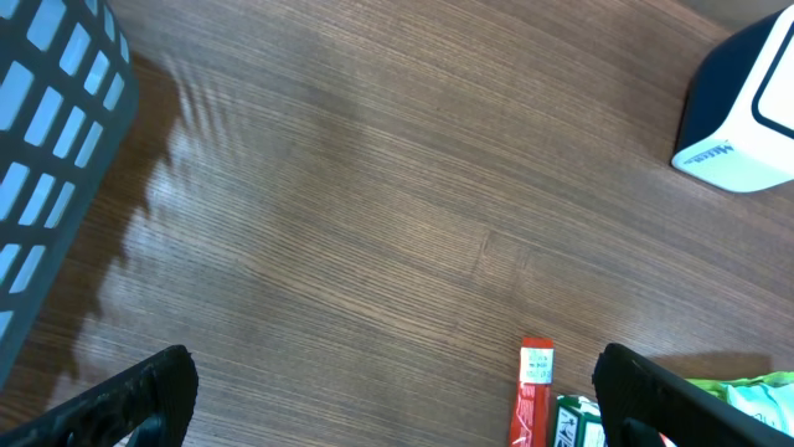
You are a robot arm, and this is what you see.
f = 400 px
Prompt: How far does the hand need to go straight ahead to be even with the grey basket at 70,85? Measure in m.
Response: I'd say 0.131 m.

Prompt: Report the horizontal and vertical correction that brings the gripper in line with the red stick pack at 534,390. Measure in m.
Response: The offset is 0.105 m to the right and 0.176 m down.

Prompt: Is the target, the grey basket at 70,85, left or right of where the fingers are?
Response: Should be left.

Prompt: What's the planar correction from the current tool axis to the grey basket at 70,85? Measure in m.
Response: The sideways and vertical offset from the gripper's axis to the grey basket at 70,85 is 0.158 m to the left and 0.048 m up.

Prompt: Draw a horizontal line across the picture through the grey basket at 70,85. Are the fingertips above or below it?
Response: In the picture, the fingertips are below the grey basket at 70,85.

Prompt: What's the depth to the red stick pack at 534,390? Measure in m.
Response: Estimated at 0.306 m.

